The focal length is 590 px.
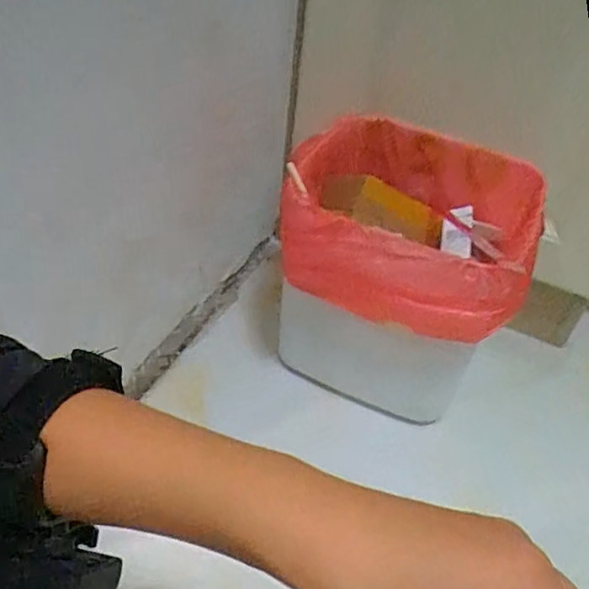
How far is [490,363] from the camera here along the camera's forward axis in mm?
707

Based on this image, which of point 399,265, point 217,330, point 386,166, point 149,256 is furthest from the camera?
point 217,330

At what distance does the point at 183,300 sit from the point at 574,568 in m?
0.465

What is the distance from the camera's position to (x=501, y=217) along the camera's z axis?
2.022 ft

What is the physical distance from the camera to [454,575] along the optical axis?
0.189 metres

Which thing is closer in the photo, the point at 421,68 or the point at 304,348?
the point at 304,348

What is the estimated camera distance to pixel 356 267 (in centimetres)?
50.2

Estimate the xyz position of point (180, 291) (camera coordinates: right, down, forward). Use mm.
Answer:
(-119, -3, 621)

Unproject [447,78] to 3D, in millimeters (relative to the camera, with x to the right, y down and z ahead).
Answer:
(199, -282, 776)

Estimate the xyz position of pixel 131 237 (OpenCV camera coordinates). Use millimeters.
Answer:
(-139, -48, 506)

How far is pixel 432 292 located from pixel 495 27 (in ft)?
1.375

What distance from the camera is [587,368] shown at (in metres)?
0.725

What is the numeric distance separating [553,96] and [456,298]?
47.2 cm

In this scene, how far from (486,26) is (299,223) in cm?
40.8

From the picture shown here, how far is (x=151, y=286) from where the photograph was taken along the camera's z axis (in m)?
0.577

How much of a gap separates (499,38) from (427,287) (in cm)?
42.3

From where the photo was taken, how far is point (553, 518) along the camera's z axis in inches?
23.10

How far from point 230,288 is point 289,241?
0.789 feet

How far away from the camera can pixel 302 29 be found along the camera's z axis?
2.043ft

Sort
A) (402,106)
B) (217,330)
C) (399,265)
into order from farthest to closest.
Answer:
(402,106)
(217,330)
(399,265)

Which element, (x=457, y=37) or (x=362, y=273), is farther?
(x=457, y=37)

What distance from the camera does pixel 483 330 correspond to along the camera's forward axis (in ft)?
1.707

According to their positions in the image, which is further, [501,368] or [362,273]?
[501,368]
